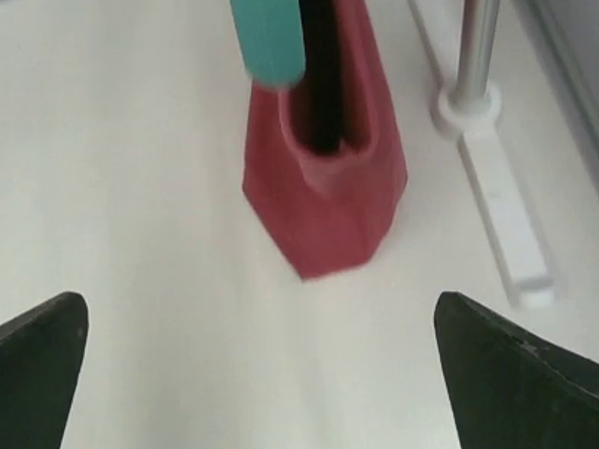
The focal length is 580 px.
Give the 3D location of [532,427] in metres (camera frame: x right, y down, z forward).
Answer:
(0.039, 0.034, 0.098)

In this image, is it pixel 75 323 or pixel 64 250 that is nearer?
pixel 75 323

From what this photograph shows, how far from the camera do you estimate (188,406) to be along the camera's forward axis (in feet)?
1.574

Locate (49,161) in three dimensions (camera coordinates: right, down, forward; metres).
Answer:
(-0.256, -0.065, 0.583)

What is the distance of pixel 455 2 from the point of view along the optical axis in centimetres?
58.3

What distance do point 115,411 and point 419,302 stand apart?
272 mm

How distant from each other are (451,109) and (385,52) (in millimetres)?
101

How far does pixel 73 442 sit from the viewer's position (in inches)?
18.96

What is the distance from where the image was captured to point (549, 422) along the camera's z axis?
3.62 inches

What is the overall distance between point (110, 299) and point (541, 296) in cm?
36.4

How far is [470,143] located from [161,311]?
0.307 metres

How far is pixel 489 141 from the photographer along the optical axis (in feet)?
1.659

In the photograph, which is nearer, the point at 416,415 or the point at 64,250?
the point at 416,415

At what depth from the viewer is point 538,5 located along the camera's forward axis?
589 millimetres

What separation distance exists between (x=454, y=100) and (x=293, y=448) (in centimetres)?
32.0

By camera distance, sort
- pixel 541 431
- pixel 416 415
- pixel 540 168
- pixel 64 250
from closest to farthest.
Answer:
pixel 541 431 → pixel 416 415 → pixel 540 168 → pixel 64 250

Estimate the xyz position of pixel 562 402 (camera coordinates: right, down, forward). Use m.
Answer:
(0.039, 0.027, 0.088)

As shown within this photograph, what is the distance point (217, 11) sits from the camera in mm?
621

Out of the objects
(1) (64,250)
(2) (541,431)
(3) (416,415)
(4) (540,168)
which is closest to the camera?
(2) (541,431)

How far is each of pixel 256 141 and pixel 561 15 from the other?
325 millimetres

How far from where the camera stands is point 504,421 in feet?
0.358

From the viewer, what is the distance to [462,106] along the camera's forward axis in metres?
0.506
